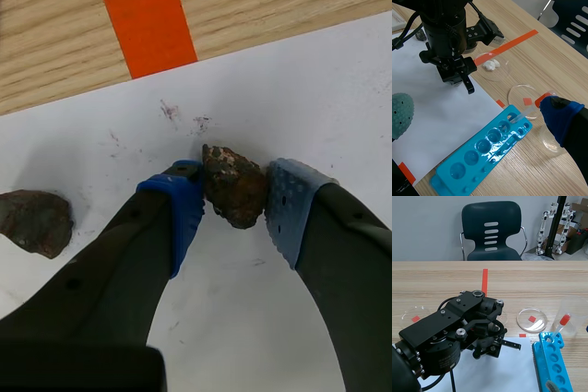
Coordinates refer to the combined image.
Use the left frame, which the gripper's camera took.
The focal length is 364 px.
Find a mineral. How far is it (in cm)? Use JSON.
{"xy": [231, 185], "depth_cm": 10.7}
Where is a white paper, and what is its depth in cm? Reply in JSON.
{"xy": [385, 87], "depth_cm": 10.3}
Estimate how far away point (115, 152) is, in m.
0.115
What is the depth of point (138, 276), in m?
0.093
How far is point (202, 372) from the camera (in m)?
0.157
